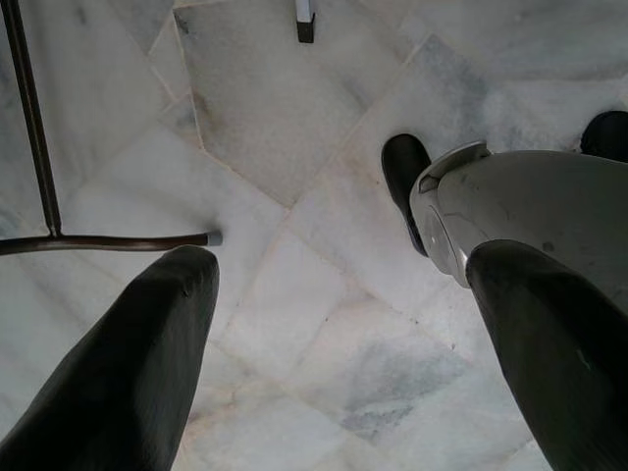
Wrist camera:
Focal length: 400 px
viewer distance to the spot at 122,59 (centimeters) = 61.9
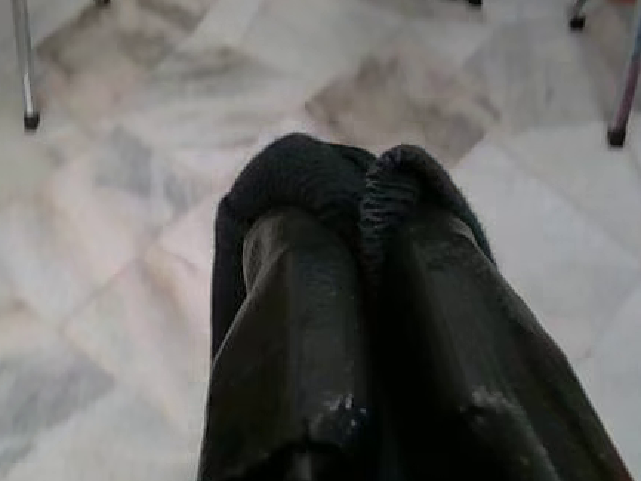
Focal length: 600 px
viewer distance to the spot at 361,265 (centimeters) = 7.3
